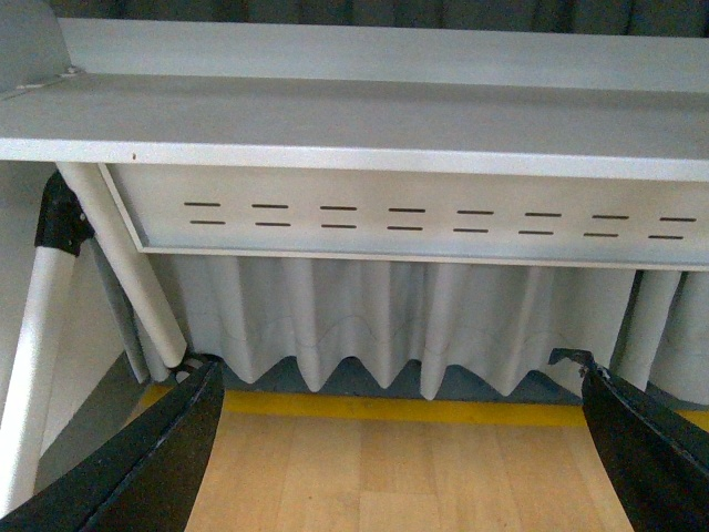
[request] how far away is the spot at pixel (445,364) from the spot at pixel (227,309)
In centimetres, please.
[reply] 38.6 cm
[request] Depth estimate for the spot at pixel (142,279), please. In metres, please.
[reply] 0.624 m
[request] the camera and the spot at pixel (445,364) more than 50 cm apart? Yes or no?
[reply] Yes
